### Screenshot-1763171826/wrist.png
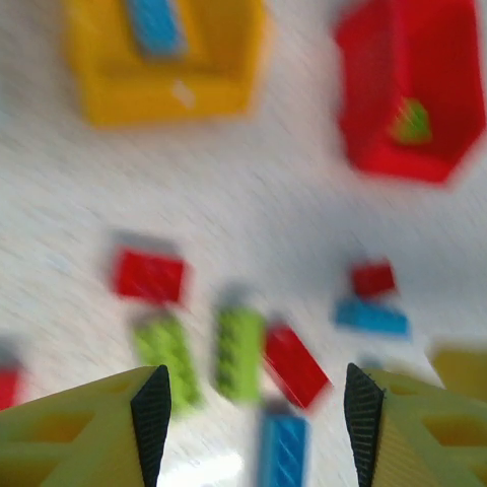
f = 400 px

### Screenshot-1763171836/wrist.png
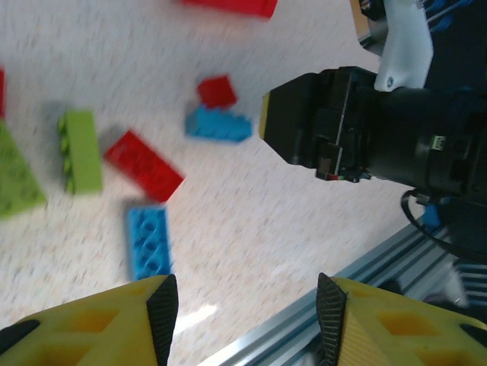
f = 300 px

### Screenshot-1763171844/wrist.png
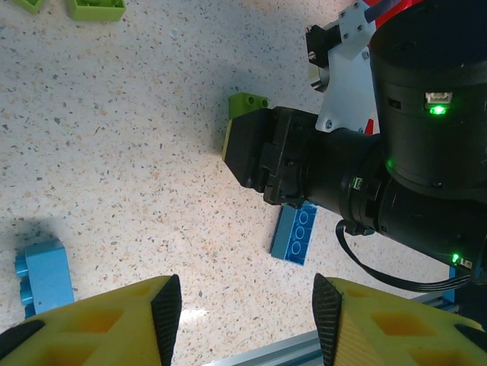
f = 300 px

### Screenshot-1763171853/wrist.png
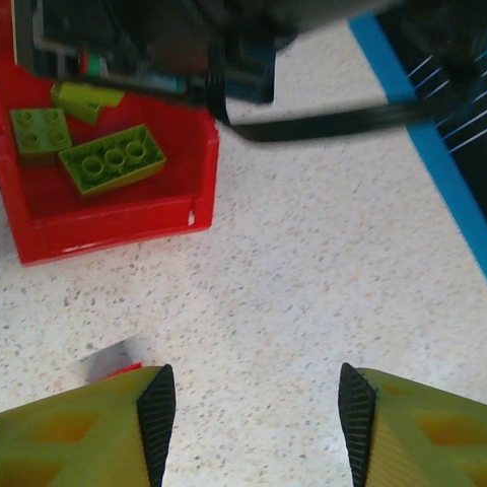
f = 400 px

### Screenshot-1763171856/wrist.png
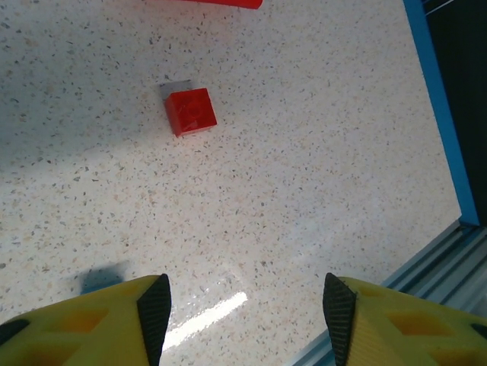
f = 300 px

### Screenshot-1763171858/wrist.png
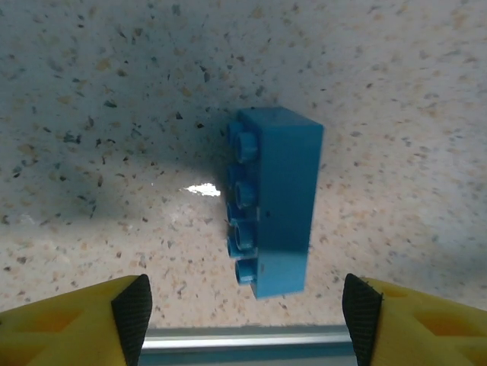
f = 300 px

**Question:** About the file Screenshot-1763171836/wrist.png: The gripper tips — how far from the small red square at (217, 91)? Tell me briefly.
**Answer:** Estimated at 25.0 cm.

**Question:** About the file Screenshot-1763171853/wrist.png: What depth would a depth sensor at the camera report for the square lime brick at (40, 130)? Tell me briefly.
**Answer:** Approximately 25.5 cm.

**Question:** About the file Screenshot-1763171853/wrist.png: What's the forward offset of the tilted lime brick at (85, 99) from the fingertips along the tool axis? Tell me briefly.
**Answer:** I'd say 21.4 cm.

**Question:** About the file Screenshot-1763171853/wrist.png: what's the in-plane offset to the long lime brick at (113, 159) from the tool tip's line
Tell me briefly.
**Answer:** Shift it 10.1 cm to the left and 0.1 cm up.

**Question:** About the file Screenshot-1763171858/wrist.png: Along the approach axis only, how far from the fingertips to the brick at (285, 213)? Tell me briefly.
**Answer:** That'd be 1.3 cm.

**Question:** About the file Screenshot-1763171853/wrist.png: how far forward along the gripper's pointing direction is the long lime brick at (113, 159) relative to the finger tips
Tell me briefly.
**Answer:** 19.9 cm.

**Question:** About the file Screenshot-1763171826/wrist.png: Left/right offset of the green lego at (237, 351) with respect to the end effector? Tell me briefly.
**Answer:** It's 1.4 cm to the left.

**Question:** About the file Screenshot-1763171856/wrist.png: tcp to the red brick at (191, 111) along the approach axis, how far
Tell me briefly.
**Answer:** Approximately 16.9 cm.

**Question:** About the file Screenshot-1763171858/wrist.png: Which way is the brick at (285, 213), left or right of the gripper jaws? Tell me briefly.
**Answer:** Right, no doubt.

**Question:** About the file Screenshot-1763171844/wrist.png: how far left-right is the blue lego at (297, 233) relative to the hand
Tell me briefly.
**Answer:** That's 5.1 cm to the right.

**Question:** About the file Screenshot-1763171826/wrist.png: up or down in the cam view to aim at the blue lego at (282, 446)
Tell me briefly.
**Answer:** Move down in the image.

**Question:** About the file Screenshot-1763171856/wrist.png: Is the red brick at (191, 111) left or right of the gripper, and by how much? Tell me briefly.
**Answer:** 4.6 cm to the left, approximately.

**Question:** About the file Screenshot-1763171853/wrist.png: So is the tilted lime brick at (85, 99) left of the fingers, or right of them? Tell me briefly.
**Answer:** Left, that's it.

